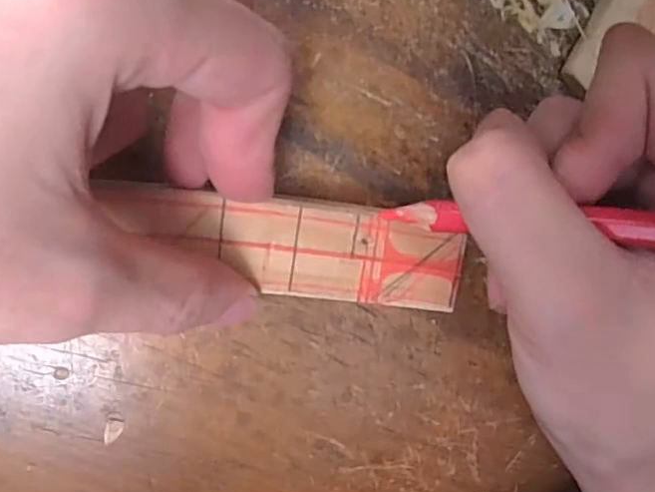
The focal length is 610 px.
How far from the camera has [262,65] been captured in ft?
0.349

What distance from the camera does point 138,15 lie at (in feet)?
0.260

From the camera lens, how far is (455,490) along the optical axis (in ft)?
0.622

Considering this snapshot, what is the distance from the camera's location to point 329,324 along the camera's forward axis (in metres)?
0.167

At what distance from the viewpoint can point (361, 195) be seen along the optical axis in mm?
162

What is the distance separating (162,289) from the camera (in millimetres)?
115

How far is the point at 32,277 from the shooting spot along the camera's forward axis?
0.288ft

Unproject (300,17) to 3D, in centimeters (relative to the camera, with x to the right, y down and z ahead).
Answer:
(-0.4, -5.9, 15.0)

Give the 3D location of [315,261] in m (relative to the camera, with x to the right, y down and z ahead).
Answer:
(-0.003, 0.004, 0.150)

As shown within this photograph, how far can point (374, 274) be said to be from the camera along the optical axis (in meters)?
0.154

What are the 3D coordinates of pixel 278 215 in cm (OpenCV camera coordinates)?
(-1.1, -0.7, 14.5)

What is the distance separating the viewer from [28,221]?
3.33 inches
